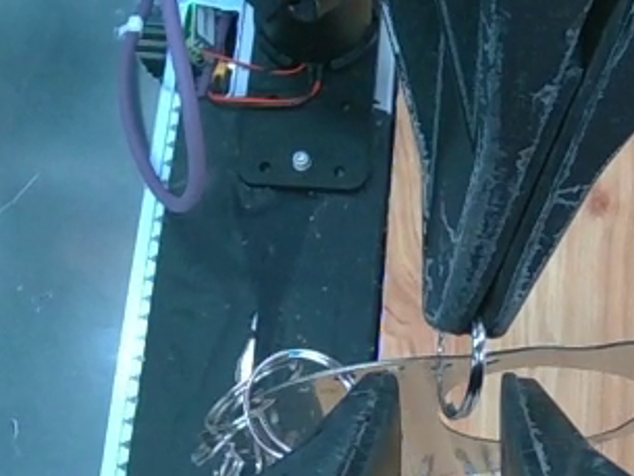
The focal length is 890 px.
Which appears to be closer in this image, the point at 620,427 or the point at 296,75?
the point at 620,427

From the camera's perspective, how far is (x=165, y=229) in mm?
492

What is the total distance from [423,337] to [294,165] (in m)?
0.117

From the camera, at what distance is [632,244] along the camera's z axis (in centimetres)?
46.8

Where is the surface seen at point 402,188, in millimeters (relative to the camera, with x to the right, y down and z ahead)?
(49, -27, 492)

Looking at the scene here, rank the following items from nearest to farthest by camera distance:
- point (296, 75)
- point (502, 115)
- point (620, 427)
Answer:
point (502, 115) < point (620, 427) < point (296, 75)

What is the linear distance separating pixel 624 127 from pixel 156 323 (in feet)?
1.246

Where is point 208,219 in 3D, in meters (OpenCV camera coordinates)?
(-0.055, -0.009, 0.492)

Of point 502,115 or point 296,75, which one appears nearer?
point 502,115

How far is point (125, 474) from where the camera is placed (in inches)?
17.73

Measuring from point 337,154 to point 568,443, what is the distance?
395 mm

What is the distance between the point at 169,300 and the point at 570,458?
0.393 m

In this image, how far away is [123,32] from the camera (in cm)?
53.1

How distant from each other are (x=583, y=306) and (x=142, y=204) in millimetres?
242

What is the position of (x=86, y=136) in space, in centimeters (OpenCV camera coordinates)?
(-12.3, -5.5, 51.7)

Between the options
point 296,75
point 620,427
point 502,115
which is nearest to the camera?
point 502,115

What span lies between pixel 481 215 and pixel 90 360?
37.3cm

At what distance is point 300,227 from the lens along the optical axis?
0.485 metres

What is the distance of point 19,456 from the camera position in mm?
459

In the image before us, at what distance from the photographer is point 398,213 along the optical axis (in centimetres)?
48.7

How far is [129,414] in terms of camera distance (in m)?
0.461

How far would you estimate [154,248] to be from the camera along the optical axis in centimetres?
49.0
